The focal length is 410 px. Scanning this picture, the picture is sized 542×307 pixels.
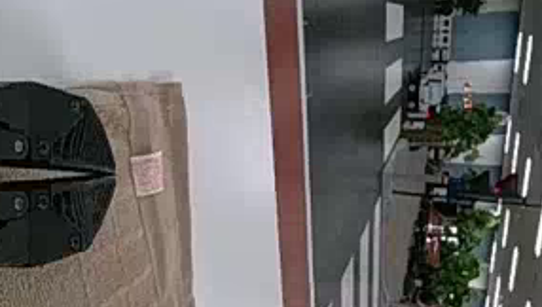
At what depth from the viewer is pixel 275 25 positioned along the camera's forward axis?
2.544 meters

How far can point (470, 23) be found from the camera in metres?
13.760

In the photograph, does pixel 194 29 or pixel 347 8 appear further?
pixel 347 8

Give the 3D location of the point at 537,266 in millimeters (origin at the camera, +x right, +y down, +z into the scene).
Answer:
(4968, 2115, 7746)

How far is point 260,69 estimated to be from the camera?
0.454 meters

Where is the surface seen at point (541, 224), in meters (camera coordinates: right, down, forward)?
(4.980, 1.321, 7.703)

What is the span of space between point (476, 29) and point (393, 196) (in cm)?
933.7

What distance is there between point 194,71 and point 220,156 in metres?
0.085

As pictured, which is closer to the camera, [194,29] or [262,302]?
[194,29]

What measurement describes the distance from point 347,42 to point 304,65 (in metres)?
1.367

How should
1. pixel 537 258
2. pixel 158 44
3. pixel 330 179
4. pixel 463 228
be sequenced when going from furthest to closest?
pixel 463 228 > pixel 537 258 > pixel 330 179 > pixel 158 44

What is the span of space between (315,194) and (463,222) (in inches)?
422.81

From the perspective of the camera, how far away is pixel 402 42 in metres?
7.655

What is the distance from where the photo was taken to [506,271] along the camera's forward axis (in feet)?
34.765

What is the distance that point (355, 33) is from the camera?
4.446 meters

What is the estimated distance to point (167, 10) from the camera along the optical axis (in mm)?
312

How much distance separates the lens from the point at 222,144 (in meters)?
0.387
